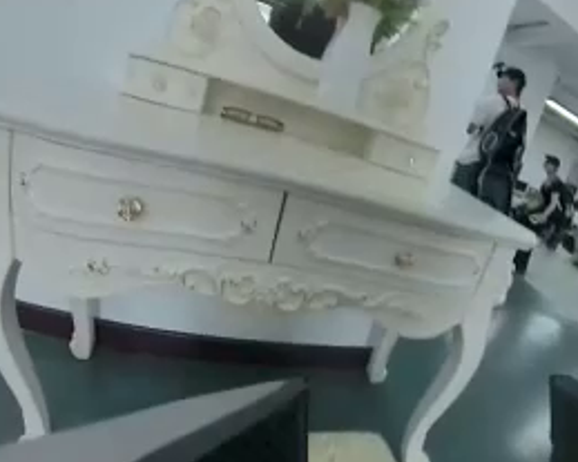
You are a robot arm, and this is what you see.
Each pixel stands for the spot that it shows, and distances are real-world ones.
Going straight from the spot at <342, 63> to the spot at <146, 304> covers 882 millimetres.
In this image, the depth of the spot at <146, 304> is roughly 1082 millimetres.
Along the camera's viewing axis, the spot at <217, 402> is 80 millimetres out.
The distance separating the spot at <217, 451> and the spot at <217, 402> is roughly 17 millimetres.
